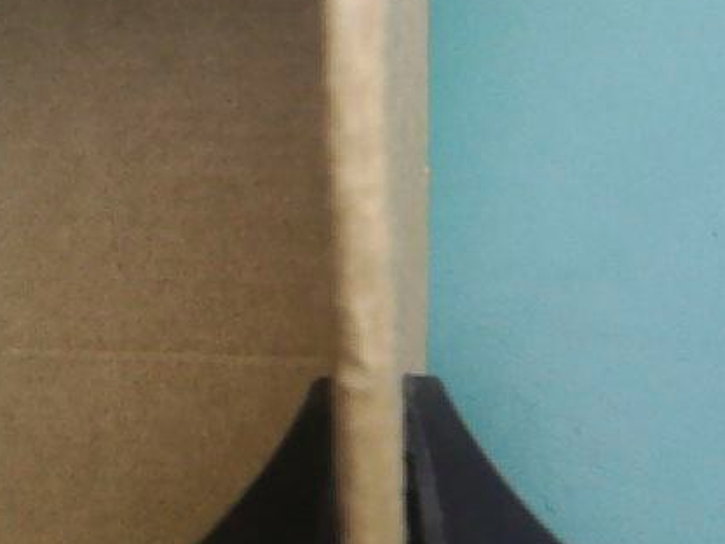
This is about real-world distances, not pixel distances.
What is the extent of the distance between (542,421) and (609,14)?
22.2 cm

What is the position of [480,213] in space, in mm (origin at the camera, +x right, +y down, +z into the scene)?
(62, -31, 450)

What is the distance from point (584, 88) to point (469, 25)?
7.4cm

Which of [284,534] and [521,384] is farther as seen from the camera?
[521,384]

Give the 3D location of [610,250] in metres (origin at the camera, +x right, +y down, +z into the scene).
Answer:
(0.125, -0.011, 0.433)

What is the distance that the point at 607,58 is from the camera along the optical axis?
18.04 inches

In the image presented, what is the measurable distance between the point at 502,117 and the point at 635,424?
6.71 inches

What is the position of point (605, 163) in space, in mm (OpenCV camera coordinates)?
(126, -57, 445)

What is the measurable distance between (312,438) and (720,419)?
1.154ft

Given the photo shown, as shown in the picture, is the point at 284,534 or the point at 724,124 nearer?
the point at 284,534

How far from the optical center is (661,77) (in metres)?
0.45

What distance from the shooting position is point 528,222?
0.44m

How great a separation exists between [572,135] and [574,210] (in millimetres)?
42

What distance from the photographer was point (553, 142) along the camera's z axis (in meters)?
0.45

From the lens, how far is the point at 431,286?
1.454 ft

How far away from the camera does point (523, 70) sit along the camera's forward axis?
0.47 meters

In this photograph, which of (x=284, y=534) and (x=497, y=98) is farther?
(x=497, y=98)

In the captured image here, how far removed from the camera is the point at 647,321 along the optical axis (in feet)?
1.38

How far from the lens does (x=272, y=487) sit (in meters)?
0.09

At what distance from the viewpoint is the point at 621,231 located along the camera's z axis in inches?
17.11

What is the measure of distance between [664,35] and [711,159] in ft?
0.24
